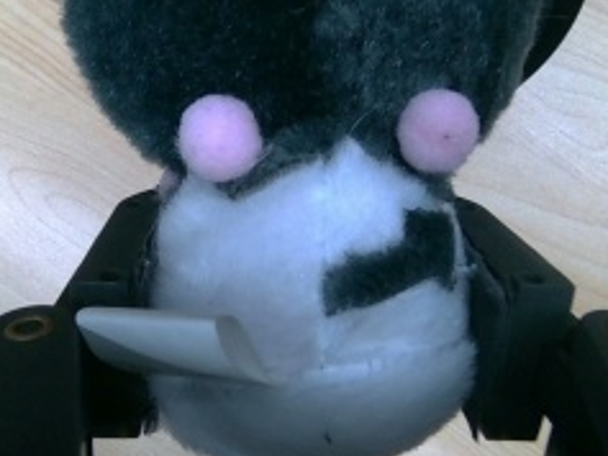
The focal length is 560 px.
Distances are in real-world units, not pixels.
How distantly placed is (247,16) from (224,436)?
5.2cm

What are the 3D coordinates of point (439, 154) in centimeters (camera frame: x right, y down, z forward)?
(1.6, -0.9, 6.7)

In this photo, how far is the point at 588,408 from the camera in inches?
2.58

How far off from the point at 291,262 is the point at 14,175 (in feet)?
0.747

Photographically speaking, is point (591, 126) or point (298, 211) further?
point (591, 126)

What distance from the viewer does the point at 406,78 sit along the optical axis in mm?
66

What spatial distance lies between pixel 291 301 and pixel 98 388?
0.099ft

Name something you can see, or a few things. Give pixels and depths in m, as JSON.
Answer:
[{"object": "toy", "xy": [296, 201], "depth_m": 0.065}]

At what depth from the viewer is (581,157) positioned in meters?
0.255

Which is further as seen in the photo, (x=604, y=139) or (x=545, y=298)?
(x=604, y=139)

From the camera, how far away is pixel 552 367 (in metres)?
0.075

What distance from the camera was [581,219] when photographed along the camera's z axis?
25.6cm

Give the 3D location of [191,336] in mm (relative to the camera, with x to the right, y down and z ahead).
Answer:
(-13, 13, 65)

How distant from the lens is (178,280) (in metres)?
0.073

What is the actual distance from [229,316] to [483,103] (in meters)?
0.041

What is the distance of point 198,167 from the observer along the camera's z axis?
65 millimetres

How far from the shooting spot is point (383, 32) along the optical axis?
63 mm
